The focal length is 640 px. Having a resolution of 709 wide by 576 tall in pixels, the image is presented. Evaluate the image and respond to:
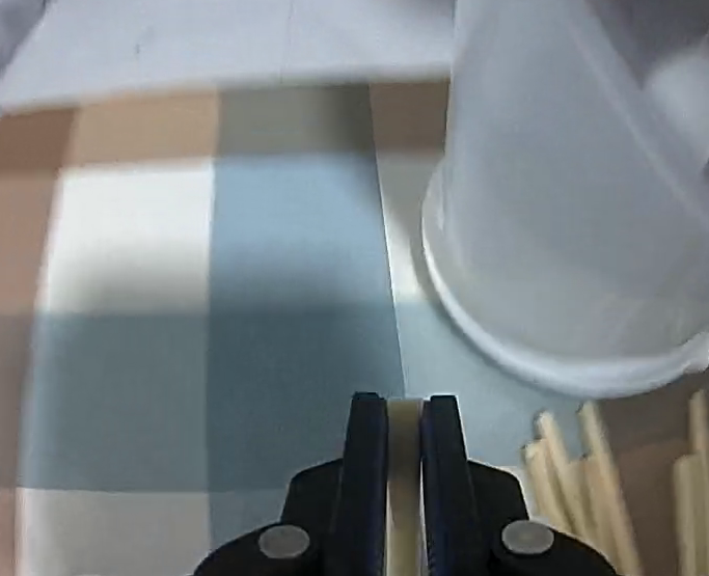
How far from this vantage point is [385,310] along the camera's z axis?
0.232 meters

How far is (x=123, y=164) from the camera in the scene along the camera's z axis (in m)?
0.259

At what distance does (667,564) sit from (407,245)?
0.153 metres

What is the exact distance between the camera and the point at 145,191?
0.253m

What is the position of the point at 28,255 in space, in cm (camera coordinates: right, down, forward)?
(-13.3, -1.2, 23.7)

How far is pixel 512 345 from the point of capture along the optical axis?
20.6cm

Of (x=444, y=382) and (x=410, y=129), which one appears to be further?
(x=410, y=129)

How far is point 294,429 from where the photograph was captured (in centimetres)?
21.1

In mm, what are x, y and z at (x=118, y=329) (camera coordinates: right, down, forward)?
(-87, 16, 225)

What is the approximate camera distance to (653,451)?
206 millimetres

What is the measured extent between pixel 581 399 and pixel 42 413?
19.3cm

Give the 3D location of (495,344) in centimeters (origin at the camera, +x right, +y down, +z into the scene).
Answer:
(4.7, 1.9, 21.0)

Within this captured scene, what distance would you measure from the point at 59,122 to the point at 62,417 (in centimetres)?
14.1

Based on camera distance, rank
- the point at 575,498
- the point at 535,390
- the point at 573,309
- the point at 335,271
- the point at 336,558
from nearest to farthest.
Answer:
the point at 336,558, the point at 573,309, the point at 575,498, the point at 535,390, the point at 335,271

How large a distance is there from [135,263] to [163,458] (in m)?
0.077

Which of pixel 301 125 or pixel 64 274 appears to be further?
pixel 301 125

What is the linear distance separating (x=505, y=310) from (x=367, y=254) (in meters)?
0.067

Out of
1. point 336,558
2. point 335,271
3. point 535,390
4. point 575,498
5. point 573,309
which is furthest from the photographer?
point 335,271

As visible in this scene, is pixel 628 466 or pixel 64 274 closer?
pixel 628 466

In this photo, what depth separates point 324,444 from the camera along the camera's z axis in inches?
8.22

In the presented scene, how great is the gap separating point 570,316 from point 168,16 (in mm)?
943

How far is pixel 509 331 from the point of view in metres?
0.201

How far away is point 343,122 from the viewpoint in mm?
273
